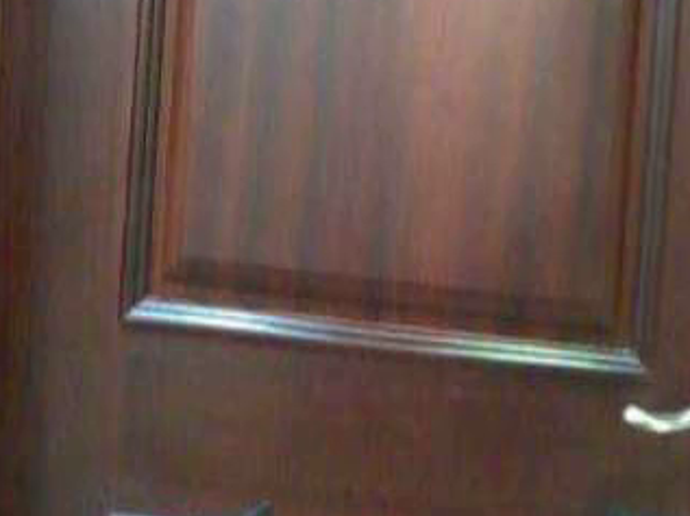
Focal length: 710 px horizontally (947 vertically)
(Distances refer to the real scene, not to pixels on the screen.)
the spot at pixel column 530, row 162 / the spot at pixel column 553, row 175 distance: 22 mm
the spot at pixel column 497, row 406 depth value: 580 mm
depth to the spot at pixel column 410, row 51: 592 mm
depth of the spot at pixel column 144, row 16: 611 mm
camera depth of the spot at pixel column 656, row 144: 572 mm
